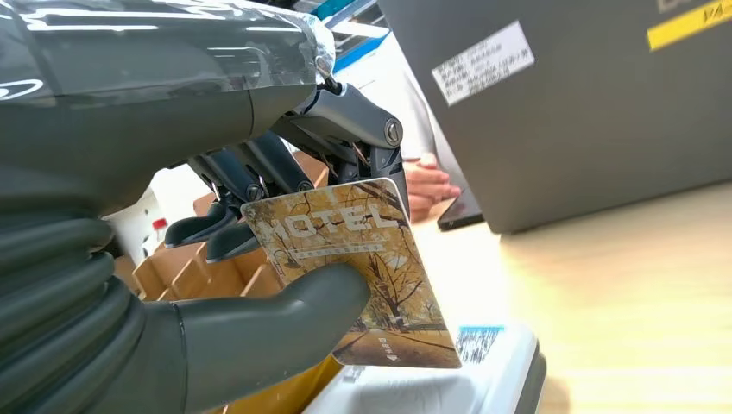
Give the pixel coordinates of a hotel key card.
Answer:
[362, 266]

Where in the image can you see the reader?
(483,379)

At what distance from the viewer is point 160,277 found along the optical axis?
0.329m
